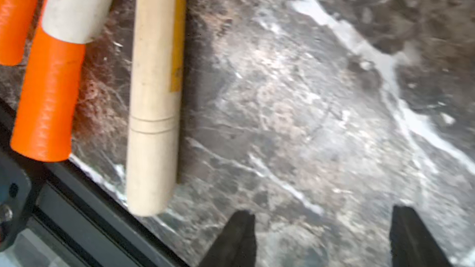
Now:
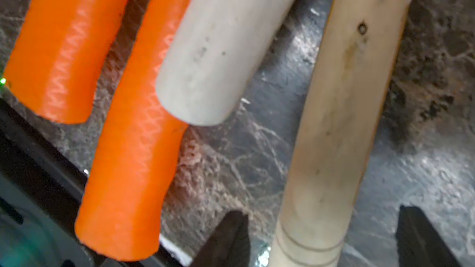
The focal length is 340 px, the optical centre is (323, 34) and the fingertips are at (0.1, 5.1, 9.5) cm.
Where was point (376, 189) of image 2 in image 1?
[202, 93]
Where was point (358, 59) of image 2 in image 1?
out of view
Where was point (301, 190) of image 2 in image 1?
[133, 80]
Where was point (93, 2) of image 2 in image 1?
out of view
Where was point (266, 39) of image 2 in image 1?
out of view
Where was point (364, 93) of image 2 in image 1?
[156, 11]
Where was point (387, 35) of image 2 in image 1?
out of view
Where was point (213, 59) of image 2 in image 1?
out of view
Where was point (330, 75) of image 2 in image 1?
[138, 4]
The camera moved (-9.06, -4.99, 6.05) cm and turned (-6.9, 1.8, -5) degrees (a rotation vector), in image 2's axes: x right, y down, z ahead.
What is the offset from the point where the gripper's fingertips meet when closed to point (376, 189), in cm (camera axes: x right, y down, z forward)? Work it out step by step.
Match in image 1: (202, 93)
Lens distortion: small
Without the rotation = (202, 93) rotated by (6.9, -1.8, 5) degrees = (188, 41)
Parallax in x = 188 - 376 = -188 px
Pixels from centre = 188 - 323 = -135 px
Depth = (focal length * move right - pixels from centre * move ahead) / parallax = (340 * (-9.06) - (-135) * 6.05) / (-188) = (-3080.4 - (-816.75)) / (-188) = -2263.65 / (-188) = 12.0 cm
Right of the camera: about 1.9 cm
Down from the camera: about 5.1 cm
Offset = (right, down, depth) - fingertips = (1.9, 5.1, 12.0) - (0.1, 5.1, 9.5) = (1.8, 0.0, 2.5) cm
Between the fingers? no
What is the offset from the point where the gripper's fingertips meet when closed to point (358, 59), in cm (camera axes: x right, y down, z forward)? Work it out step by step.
Match in image 1: out of view, so can't triangulate
Estimated depth: about 8.8 cm
Right of the camera = (x - centre x) * depth / focal length = (358 - 323) * 8.8 / 340 = 0.9 cm
Down from the camera = (y - centre y) * depth / focal length = (59 - 34) * 8.8 / 340 = 0.6 cm
Offset = (right, down, depth) - fingertips = (0.9, 0.6, 8.8) - (0.1, 5.1, 9.5) = (0.8, -4.5, -0.7) cm
Between the fingers? no
